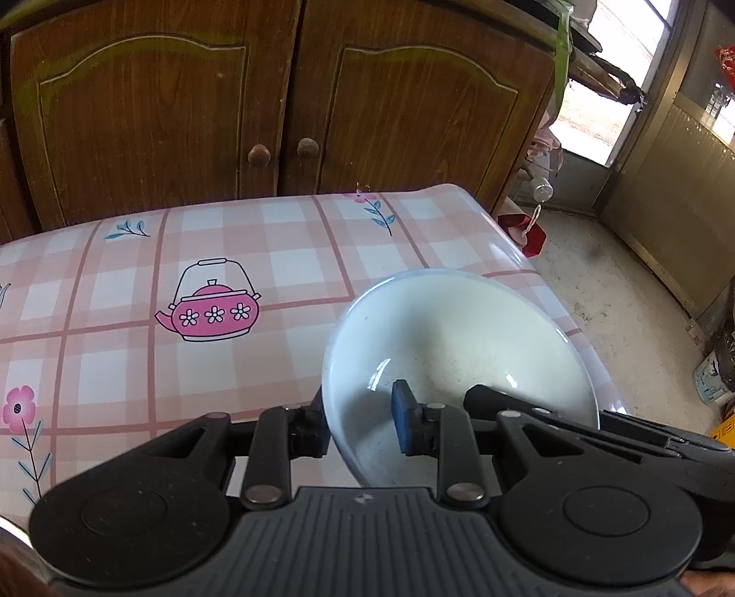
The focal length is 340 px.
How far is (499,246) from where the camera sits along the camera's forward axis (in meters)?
0.283

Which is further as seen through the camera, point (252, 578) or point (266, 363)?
point (266, 363)

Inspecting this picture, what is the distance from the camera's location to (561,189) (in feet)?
4.684

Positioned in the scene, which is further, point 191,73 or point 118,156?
point 118,156

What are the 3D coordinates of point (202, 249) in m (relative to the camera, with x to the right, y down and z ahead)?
(-0.115, -0.045, 0.220)

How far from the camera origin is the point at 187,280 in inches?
7.92

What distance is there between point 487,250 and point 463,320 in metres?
0.132

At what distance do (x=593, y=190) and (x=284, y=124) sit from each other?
183.0cm

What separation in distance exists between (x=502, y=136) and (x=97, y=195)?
1.846ft

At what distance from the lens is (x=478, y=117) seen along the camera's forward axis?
0.397m

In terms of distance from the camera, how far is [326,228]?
0.850 feet

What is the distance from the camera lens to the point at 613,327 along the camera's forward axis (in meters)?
0.985

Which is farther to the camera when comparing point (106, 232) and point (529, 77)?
point (529, 77)

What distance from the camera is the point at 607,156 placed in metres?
1.370

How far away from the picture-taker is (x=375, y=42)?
29.2cm

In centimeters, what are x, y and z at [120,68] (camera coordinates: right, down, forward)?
(-25.8, -25.8, 21.8)

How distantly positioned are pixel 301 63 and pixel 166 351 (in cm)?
31.9
